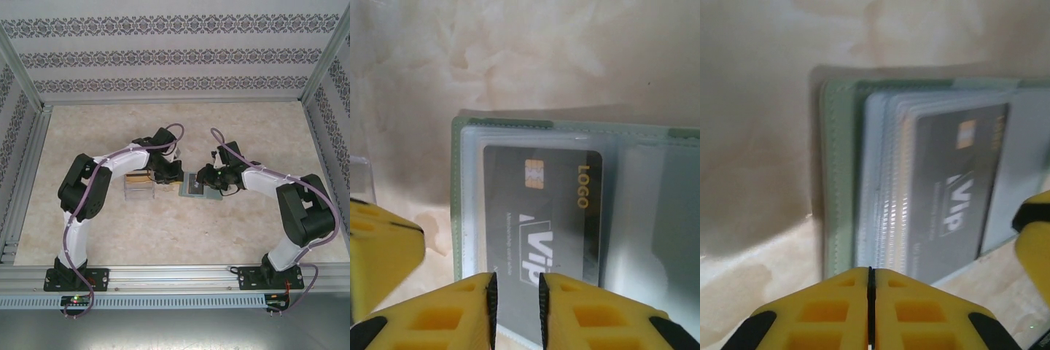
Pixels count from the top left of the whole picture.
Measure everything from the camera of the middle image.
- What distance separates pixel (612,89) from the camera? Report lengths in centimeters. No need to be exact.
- Approx. 10 centimeters
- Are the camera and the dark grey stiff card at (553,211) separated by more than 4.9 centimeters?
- Yes
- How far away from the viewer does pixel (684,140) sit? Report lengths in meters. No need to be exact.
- Approx. 0.09 meters
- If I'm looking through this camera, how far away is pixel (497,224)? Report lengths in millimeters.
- Approx. 131 millimeters
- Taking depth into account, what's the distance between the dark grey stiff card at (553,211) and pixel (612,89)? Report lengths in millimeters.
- Approx. 50 millimeters
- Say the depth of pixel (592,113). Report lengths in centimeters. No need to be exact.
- Approx. 11 centimeters
